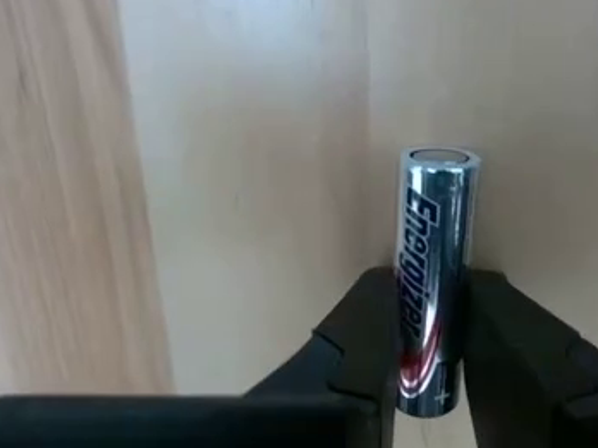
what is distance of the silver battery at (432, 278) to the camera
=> 8.7 centimeters
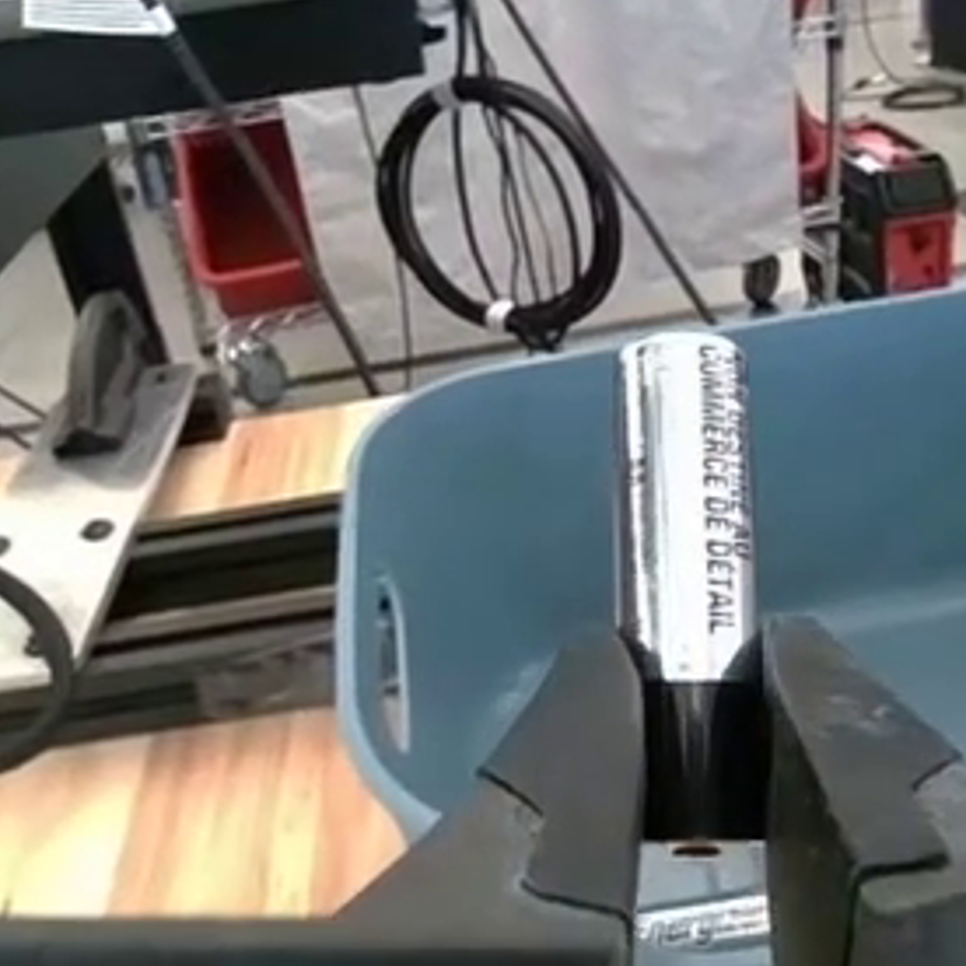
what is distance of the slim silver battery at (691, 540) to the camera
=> 10.7 centimeters
